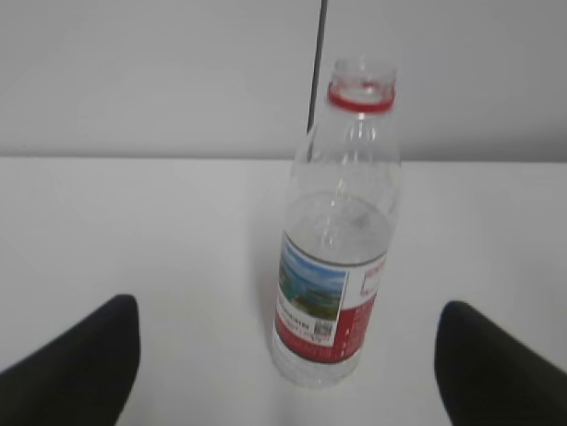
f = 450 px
How far into the scene is the bottle at pixel (340, 241), counting from the camera in millimeters?
234

in the picture how much farther away the surface at (267, 124) is than the surface at (534, 261)
In millimeters, please.
134

does the camera sit more than 300 mm from the surface at (319, 211)
(Y/N)
N

Range to the surface at (295, 103) in millimeters?
554

